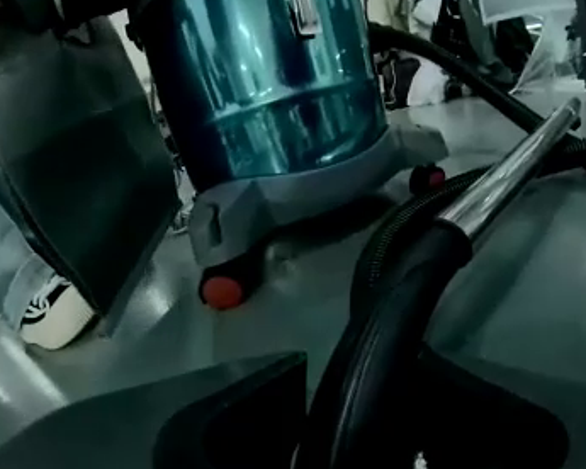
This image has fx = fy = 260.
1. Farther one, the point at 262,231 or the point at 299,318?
point at 262,231
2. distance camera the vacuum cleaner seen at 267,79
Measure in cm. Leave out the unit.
24.3
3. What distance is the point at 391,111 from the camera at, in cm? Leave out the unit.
175.6
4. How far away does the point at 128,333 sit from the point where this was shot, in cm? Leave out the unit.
30.0
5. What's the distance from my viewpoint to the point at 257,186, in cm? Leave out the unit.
26.2
